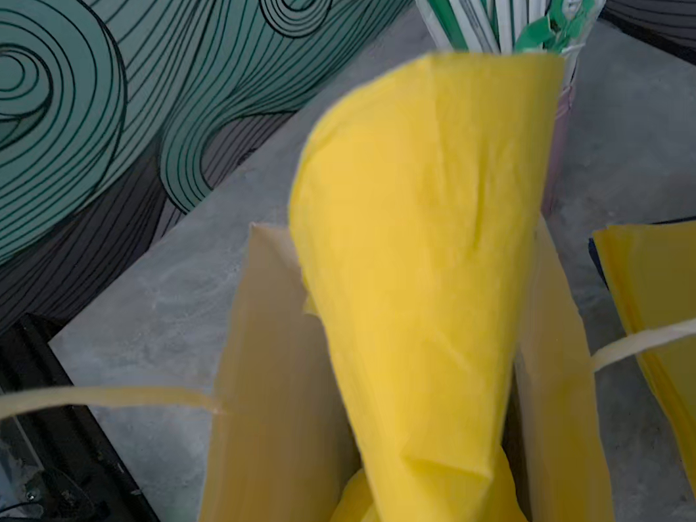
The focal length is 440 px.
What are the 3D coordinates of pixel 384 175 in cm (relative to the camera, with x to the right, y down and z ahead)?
(0.6, -1.2, 6.6)

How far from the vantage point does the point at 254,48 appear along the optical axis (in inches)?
23.38

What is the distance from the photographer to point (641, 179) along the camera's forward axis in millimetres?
418

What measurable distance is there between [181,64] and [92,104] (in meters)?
0.10

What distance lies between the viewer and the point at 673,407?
0.24 metres

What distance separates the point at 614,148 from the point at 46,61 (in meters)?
0.56

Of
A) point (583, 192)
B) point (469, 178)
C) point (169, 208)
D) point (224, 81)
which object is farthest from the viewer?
point (169, 208)

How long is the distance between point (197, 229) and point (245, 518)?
454 millimetres

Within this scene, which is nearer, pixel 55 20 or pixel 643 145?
pixel 643 145

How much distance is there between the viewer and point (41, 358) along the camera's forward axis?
0.56 metres

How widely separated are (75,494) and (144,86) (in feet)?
1.27

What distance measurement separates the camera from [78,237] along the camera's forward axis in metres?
0.58

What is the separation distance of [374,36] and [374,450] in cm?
71.2

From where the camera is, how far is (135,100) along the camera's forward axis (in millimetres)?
544

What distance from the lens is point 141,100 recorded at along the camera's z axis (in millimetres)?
547

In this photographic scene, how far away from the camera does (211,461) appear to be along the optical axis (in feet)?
0.49

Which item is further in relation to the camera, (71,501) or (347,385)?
(71,501)

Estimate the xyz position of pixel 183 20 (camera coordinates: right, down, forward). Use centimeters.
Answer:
(-16.5, -23.5, 53.3)

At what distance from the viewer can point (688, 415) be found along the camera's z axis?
0.24 meters

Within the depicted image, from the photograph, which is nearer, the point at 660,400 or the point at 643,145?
the point at 660,400

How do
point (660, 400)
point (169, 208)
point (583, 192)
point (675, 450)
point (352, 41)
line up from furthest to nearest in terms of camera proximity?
point (352, 41) → point (169, 208) → point (583, 192) → point (675, 450) → point (660, 400)

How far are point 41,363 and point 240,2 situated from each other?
435 mm

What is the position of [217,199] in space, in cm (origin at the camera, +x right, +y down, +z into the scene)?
(-15.0, -6.7, 58.4)
